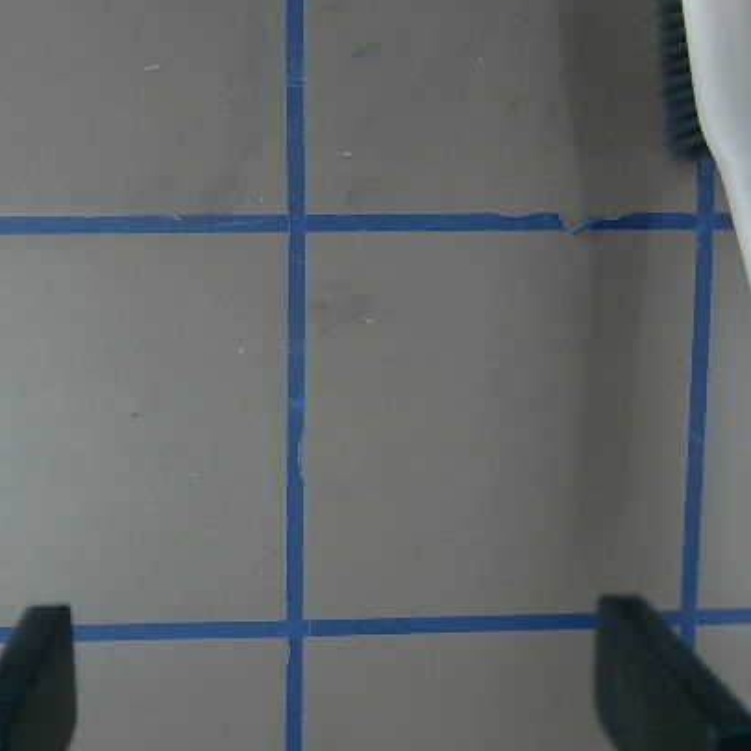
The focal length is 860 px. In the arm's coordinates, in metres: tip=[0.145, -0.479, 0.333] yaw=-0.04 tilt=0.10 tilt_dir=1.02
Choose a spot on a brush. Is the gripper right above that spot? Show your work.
Brush: pixel (716, 78)
Where the gripper would land: (265, 401)
Offset right in the picture ~ 0.230 m
Offset up in the picture ~ 0.167 m
Picture right, in the arm's axes = (cos(yaw), sin(yaw)) = (cos(-0.04), sin(-0.04)) = (0.999, -0.040)
Picture up, in the arm's axes = (-sin(yaw), cos(yaw)) = (0.040, 0.999)
Move = offset right * picture right + offset up * picture up = 0.230 * (0.999, -0.040) + 0.167 * (0.040, 0.999) = (0.236, 0.158) m
Goal = tip + move = (0.145, -0.479) + (0.236, 0.158) = (0.381, -0.321) m
Distance to move = sqrt(0.236**2 + 0.158**2) = 0.284 m
Lined up (within 0.02 m)? 0.284 >= 0.02, so no
